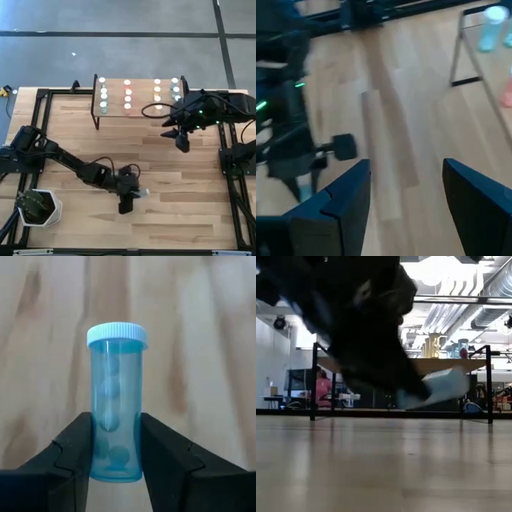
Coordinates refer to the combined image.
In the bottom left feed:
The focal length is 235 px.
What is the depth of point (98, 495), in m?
0.135
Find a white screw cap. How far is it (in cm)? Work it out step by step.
Location: (117, 334)
Edges: (87, 334), (146, 336)
Size in pixels = √((146 - 87)² + (336 - 334)²) = 59 px
Real size ≈ 2.6 cm
Depth = focal length · real size / size in pixels = 235 · 2.6 / 59 = 10.4 cm
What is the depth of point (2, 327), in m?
0.164
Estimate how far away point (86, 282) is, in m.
0.201
